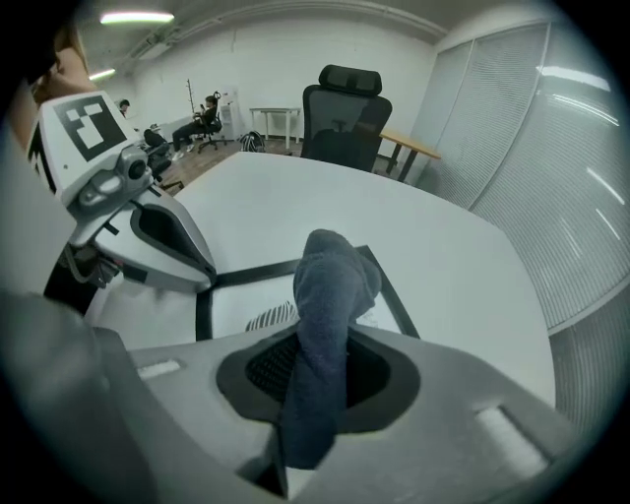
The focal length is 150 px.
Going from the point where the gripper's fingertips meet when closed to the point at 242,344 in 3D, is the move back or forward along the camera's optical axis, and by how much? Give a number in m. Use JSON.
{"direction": "back", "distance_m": 0.046}

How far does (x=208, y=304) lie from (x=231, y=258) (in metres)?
0.06

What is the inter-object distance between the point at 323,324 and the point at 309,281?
30mm

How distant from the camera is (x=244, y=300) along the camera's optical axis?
0.13 meters

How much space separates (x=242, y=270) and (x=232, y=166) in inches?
12.30

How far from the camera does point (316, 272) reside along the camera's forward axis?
9.7cm

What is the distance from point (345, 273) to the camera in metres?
0.10

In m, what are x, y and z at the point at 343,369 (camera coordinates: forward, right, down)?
(0.068, 0.014, 0.067)

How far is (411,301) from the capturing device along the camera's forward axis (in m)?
0.15

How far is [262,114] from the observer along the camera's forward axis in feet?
8.30

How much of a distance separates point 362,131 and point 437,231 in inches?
31.77

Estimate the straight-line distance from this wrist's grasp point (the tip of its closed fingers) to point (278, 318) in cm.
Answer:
3.8

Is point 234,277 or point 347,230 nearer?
point 234,277

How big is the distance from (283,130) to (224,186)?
3613 mm

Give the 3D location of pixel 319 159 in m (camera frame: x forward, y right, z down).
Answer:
(0.911, 0.019, -0.586)

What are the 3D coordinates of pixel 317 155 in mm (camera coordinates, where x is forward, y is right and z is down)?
(891, 5, -612)

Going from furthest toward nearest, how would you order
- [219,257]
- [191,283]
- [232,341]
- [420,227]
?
1. [420,227]
2. [219,257]
3. [191,283]
4. [232,341]

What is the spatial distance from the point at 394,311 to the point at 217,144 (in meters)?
4.53

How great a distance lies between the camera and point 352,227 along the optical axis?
22.1cm

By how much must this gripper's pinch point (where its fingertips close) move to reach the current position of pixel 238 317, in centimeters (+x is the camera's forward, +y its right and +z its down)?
(1.6, -6.6, 1.2)

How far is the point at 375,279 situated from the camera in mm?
121

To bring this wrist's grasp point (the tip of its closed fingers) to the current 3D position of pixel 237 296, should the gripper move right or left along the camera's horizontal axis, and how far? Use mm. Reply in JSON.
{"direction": "left", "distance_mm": 71}

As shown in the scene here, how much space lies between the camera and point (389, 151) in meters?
2.62

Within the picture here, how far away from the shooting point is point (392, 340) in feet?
0.21

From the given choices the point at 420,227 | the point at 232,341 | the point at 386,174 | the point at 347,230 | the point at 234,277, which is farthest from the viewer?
the point at 386,174

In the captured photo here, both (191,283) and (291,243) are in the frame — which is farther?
(291,243)

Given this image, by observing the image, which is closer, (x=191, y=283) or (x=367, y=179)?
(x=191, y=283)
